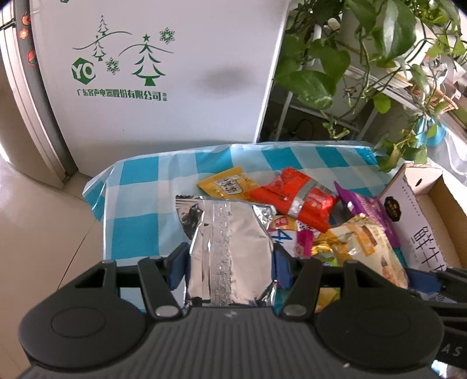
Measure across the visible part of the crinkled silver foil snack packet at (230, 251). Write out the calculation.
Physical size ≈ 4.9 cm
Opposite edges: (190, 251), (272, 251)
Apparent size = 272 − 190 = 82 px
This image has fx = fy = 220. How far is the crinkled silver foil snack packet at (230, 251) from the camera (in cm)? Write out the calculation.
Distance = focal length × physical size ÷ apparent size = 220 × 4.9 ÷ 82 = 13.1 cm
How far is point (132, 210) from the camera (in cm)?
24.6
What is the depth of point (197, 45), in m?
0.24
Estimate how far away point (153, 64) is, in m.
0.27
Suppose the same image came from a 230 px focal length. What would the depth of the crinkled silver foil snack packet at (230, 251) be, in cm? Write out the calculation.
Distance = focal length × physical size ÷ apparent size = 230 × 4.9 ÷ 82 = 13.7 cm
